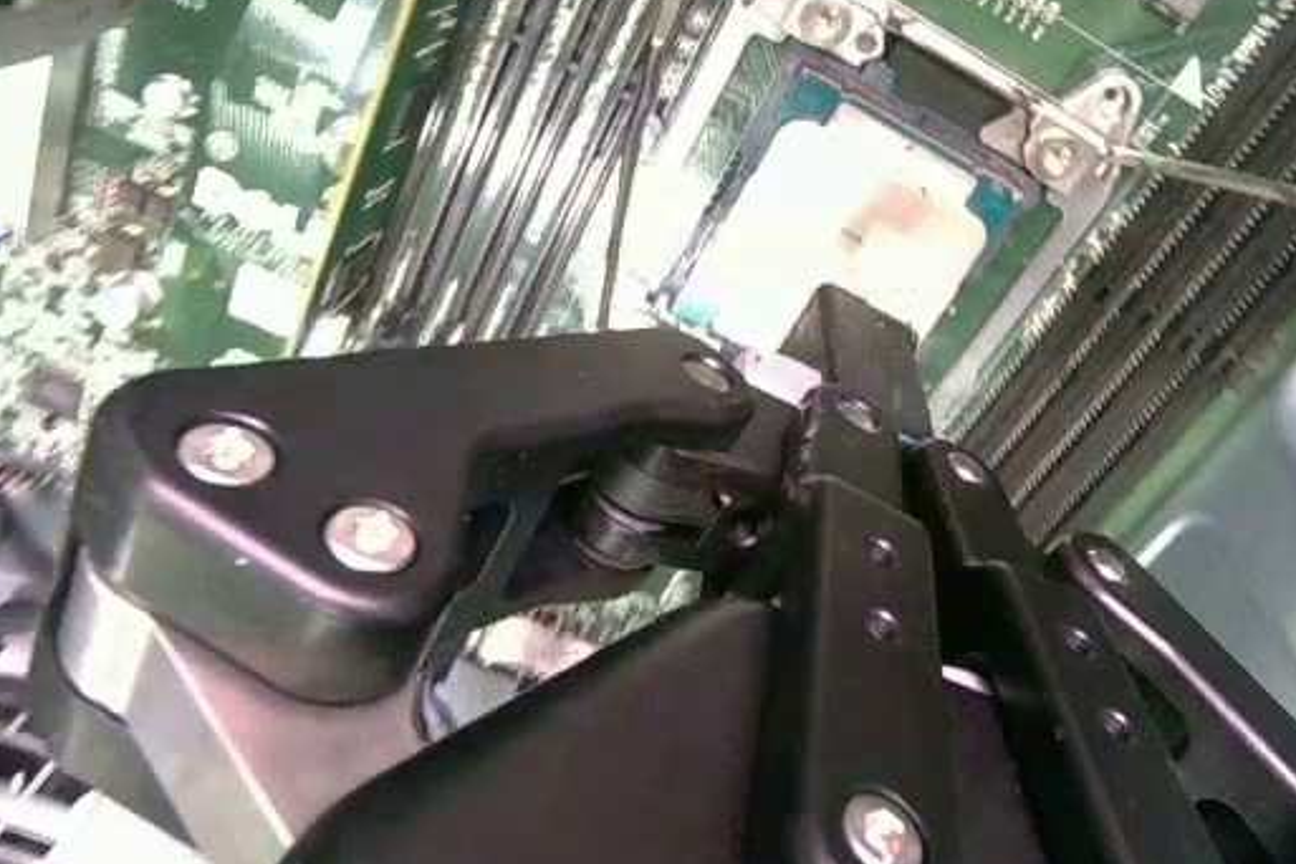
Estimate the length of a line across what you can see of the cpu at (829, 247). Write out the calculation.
Actual span ≈ 4.4 cm
Edge pixels: (742, 195), (941, 315)
Span in the image = √((941 - 742)² + (315 - 195)²) = 232 px
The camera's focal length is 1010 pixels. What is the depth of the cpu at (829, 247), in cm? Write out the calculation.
Distance from the camera = focal length · actual span / span in the image = 1010 · 4.4 / 232 = 19.2 cm
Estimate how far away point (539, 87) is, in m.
0.18
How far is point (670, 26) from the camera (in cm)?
17.3
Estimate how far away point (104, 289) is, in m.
0.20
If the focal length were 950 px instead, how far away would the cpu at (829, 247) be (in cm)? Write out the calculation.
Distance from the camera = focal length · actual span / span in the image = 950 · 4.4 / 232 = 18.0 cm
